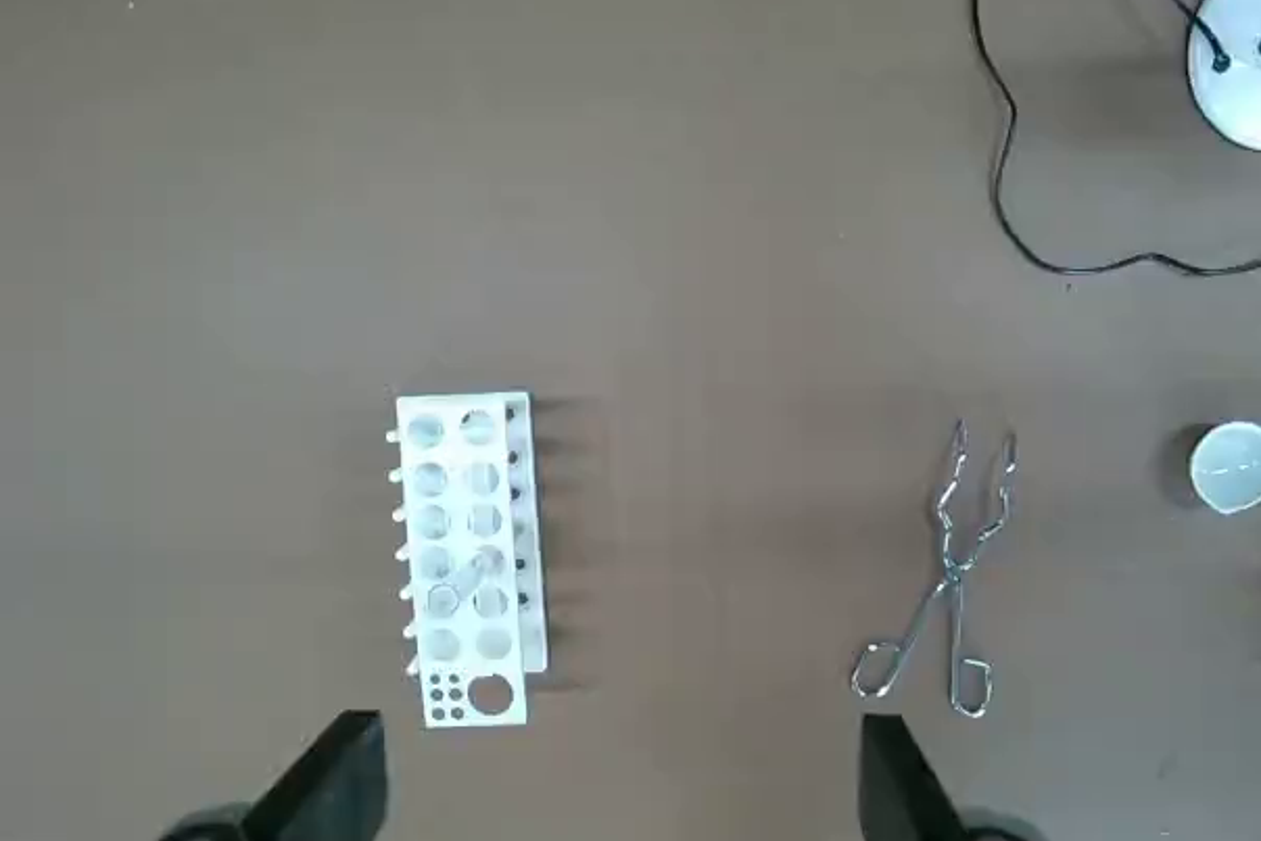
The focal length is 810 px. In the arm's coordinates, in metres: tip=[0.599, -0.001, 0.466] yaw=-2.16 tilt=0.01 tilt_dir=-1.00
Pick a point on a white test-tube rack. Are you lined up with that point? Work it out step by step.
White test-tube rack: at (470, 556)
Spot straight below the gripper: (668, 458)
Gap right in the image: about -0.130 m
Gap up in the image: about -0.054 m
Image right, in the arm's axes = (cos(yaw), sin(yaw)) = (cos(-2.16), sin(-2.16)) = (-0.556, -0.831)
Image up, in the arm's axes = (-sin(yaw), cos(yaw)) = (0.831, -0.556)
Move = gap right * image right + gap up * image up = -0.130 * (-0.556, -0.831) + (-0.054) * (0.831, -0.556) = (0.027, 0.138) m
Goal = tip + move = (0.599, -0.001) + (0.027, 0.138) = (0.626, 0.137) m
Distance to move = sqrt(0.027^2 + 0.138^2) = 0.141 m
Lined up (within 0.02 m)? 0.141 >= 0.02, so no
